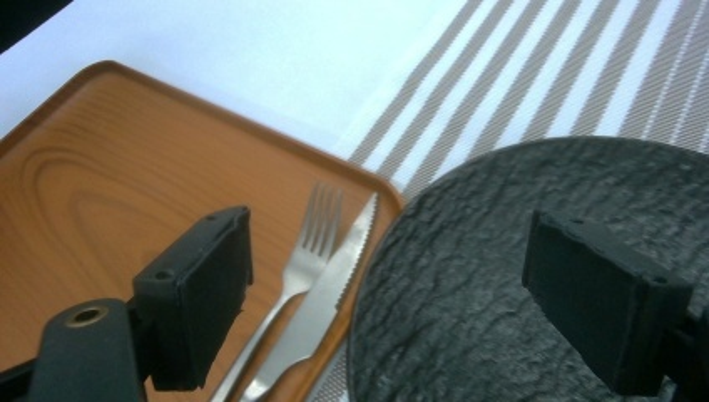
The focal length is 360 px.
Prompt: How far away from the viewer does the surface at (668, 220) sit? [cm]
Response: Approx. 16.2 cm

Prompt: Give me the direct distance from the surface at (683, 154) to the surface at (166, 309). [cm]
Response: Approx. 21.6 cm

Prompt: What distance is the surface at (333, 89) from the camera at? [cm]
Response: Approx. 28.1 cm

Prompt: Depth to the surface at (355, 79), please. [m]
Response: Approx. 0.280 m

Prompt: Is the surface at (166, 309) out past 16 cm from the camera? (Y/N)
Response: N

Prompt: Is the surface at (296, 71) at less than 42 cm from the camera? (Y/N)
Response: Y

